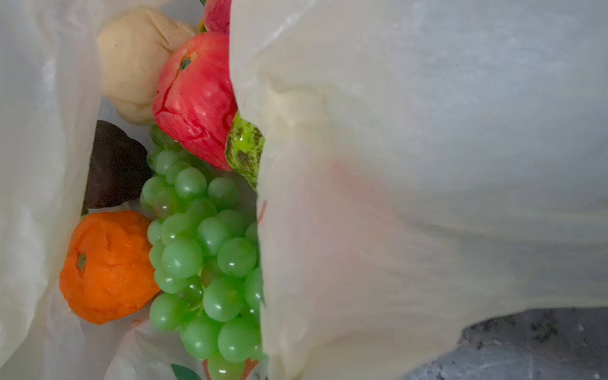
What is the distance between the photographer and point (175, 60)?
16.3cm

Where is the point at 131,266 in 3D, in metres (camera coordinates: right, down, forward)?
(-0.096, 0.040, 0.176)

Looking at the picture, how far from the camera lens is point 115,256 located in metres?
0.17

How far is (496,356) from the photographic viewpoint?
0.500 ft

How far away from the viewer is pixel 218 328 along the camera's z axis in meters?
0.16

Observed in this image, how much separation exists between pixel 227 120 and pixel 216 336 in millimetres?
98

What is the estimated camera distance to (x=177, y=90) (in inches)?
6.10

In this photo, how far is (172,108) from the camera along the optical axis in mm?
159

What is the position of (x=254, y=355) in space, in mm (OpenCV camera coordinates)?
(-24, 74, 151)

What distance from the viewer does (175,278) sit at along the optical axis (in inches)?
6.18

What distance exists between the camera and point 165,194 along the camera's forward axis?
0.581 ft

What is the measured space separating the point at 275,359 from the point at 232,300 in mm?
64

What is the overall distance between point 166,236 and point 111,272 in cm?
4.3

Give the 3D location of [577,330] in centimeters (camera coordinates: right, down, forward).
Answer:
(11.8, 5.7, 14.5)

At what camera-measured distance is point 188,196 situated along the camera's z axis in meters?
0.17

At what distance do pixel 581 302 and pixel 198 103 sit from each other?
19.1 centimetres

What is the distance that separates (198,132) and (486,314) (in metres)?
0.16

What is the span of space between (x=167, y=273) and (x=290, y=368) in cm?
8.9
